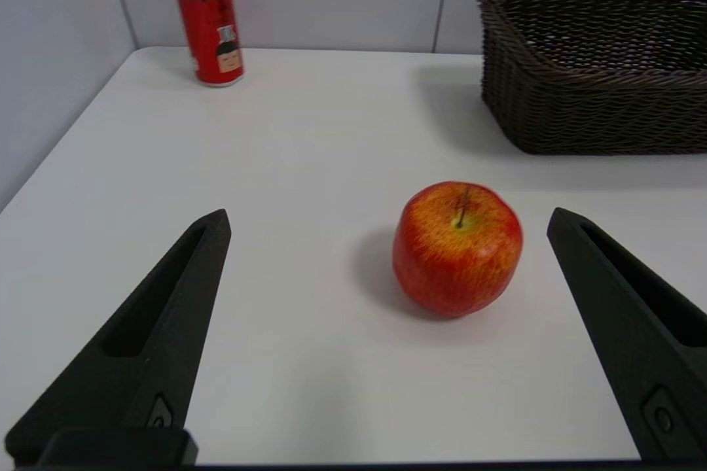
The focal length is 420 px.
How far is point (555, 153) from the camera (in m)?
0.407
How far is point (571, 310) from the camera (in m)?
0.279
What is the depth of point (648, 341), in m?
0.079
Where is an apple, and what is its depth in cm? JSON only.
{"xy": [457, 248], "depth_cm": 23.1}
